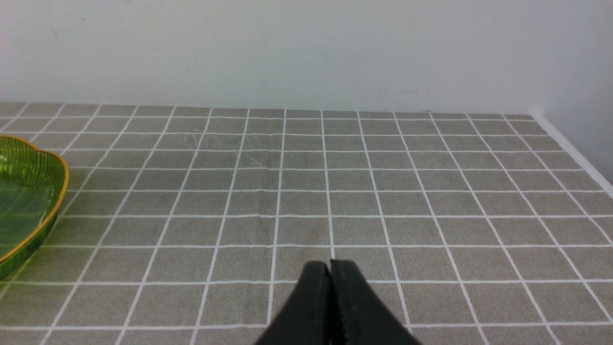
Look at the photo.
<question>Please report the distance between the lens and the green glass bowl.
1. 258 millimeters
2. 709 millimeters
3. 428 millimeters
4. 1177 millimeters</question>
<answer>3</answer>
